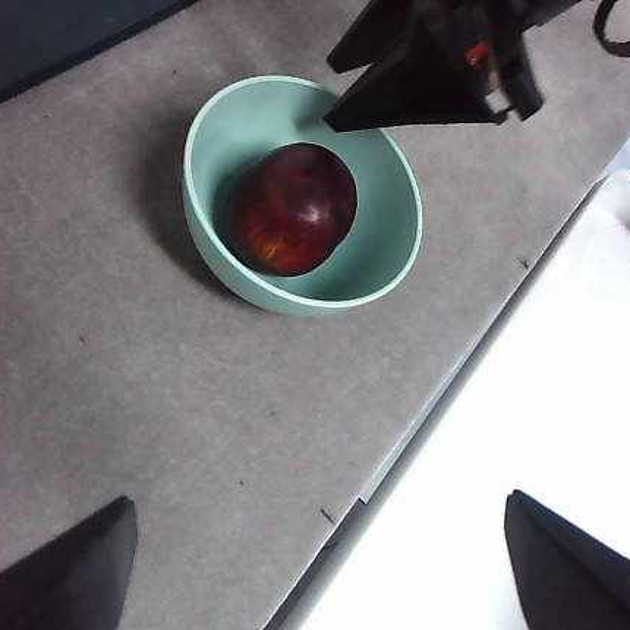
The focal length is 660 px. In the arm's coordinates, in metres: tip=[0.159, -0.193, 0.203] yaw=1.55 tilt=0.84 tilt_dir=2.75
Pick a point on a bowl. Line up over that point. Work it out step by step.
Bowl: pixel (383, 220)
Where the gripper would land: (162, 587)
Offset right in the image ≈ 0.092 m
Offset up in the image ≈ 0.182 m
Image right, in the arm's axes = (cos(yaw), sin(yaw)) = (cos(1.55), sin(1.55)) = (0.021, 1.000)
Image up, in the arm's axes = (-sin(yaw), cos(yaw)) = (-1.000, 0.021)
Move = offset right × image right + offset up × image up = 0.092 × (0.021, 1.000) + 0.182 × (-1.000, 0.021) = (-0.180, 0.096) m
Target = tip + move = (0.159, -0.193) + (-0.180, 0.096) = (-0.021, -0.097) m
Length of the move = √((-0.180)² + 0.096²) = 0.204 m
Lined up before the move (within 0.02 m)? 0.204 ≥ 0.02, so no
